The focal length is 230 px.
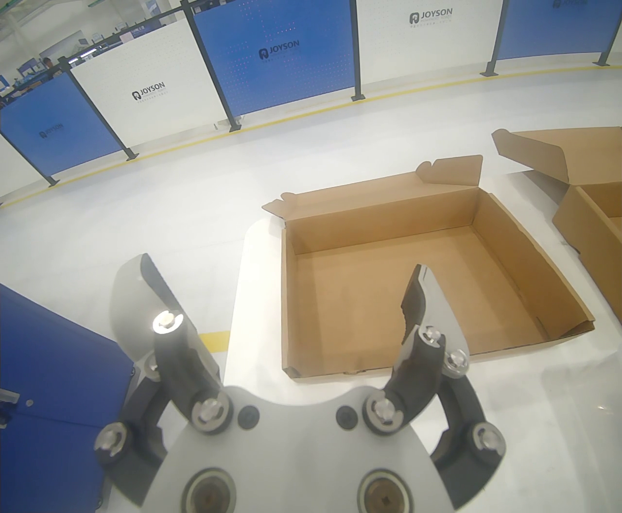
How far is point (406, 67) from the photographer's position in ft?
7.797

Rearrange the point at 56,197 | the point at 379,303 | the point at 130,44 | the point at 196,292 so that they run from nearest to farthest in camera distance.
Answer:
1. the point at 379,303
2. the point at 196,292
3. the point at 130,44
4. the point at 56,197

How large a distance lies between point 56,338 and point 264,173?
1.725 metres

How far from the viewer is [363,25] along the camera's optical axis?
2069 mm

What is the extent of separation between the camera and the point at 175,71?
233.1 centimetres

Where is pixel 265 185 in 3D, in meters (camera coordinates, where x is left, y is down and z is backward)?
(0.288, -0.586, -1.908)

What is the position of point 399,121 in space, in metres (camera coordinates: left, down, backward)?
(-0.912, -1.253, -2.096)

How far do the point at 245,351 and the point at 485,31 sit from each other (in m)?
3.514

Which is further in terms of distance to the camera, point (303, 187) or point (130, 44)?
point (130, 44)

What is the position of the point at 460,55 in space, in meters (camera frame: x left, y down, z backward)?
(-1.690, -2.132, -2.260)

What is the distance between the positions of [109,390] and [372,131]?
2.511 metres

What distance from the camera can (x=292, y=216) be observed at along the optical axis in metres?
0.399

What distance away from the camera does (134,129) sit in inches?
109.91

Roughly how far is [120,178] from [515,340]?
3541mm

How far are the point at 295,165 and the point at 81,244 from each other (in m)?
2.015

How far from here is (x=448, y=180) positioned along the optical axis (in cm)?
43.3

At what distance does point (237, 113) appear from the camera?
2.740 m

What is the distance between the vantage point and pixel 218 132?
9.369 feet

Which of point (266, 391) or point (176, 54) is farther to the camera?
point (176, 54)

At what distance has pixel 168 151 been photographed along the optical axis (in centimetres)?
281.9

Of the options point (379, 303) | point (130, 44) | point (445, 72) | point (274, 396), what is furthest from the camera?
point (445, 72)

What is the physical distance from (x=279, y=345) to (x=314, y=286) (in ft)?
0.337

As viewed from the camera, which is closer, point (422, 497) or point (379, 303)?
point (422, 497)
